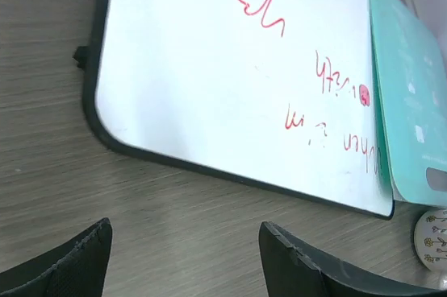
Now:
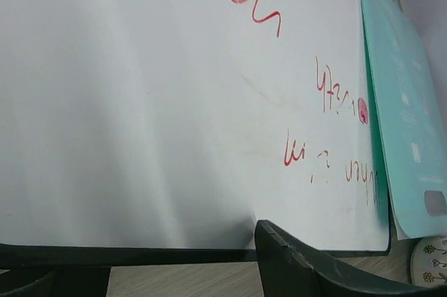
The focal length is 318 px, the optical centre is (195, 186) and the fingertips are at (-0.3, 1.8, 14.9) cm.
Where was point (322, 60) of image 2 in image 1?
[322, 53]
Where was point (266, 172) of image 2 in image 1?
[268, 131]
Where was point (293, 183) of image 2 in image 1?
[292, 143]
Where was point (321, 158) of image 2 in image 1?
[319, 128]
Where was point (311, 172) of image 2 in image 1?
[309, 137]
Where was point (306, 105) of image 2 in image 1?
[305, 87]
